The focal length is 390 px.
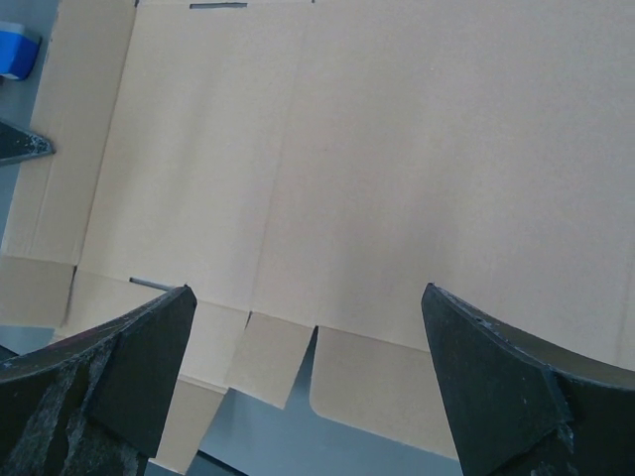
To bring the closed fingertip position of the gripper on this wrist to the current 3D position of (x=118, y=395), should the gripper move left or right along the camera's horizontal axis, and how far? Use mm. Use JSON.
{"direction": "left", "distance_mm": 44}

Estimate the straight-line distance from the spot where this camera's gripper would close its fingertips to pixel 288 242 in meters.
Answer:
0.157

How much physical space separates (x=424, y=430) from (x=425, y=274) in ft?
0.344

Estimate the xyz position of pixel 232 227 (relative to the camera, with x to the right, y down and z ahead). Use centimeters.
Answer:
(-6.9, -1.1, 31.9)

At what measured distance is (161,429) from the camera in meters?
0.120

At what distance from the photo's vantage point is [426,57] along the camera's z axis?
0.947 feet

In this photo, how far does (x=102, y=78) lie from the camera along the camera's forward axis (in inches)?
14.76

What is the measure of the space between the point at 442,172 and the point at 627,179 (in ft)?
0.371

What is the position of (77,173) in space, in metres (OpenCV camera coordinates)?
(-0.225, -0.064, 0.361)

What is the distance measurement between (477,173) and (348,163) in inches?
3.65

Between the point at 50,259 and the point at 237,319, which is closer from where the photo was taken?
the point at 237,319

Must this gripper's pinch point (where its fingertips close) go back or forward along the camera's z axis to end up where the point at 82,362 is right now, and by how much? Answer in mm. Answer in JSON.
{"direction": "back", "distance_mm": 70}

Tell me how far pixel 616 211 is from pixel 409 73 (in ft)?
0.551

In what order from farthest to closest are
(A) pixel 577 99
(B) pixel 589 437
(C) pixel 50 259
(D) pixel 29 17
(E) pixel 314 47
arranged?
(D) pixel 29 17, (C) pixel 50 259, (E) pixel 314 47, (A) pixel 577 99, (B) pixel 589 437

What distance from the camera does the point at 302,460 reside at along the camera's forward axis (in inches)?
11.20

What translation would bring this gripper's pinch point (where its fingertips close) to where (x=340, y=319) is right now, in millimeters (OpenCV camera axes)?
(21, 37, 136)

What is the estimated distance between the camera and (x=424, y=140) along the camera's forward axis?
0.283 m

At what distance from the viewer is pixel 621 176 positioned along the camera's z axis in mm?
244

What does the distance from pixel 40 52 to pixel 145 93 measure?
0.152m

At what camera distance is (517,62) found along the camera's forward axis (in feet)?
0.884

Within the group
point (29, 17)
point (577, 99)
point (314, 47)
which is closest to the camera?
point (577, 99)

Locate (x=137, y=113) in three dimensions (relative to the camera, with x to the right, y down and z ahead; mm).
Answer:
(-169, -120, 361)

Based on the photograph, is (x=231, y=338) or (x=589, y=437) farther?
(x=231, y=338)

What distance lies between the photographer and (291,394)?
292 mm

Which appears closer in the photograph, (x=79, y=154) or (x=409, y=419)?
(x=409, y=419)

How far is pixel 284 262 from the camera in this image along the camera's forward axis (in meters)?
0.302

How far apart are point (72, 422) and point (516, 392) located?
9.1 cm
